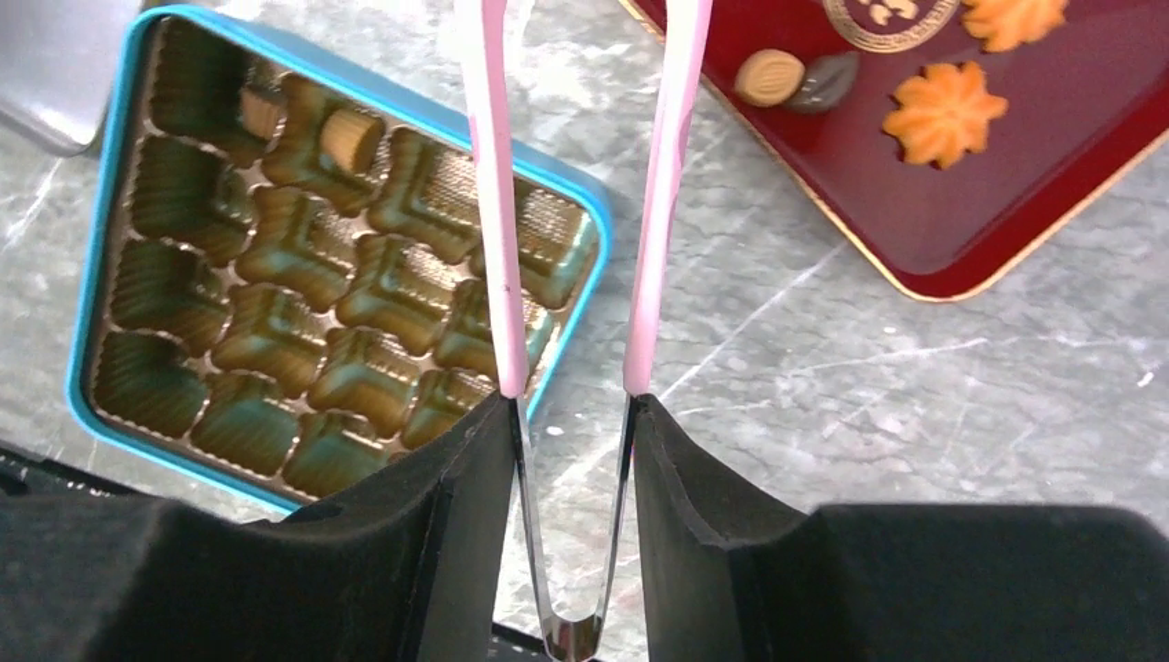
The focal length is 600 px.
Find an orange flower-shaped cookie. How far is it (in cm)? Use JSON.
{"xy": [939, 123], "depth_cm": 24.4}
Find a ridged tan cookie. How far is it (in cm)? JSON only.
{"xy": [768, 79], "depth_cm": 23.6}
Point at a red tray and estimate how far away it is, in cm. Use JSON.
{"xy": [943, 226], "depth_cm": 26.8}
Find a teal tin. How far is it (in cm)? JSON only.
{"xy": [281, 357], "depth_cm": 28.1}
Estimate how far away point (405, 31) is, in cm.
25.2
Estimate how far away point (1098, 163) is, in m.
0.25
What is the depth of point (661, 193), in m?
0.12
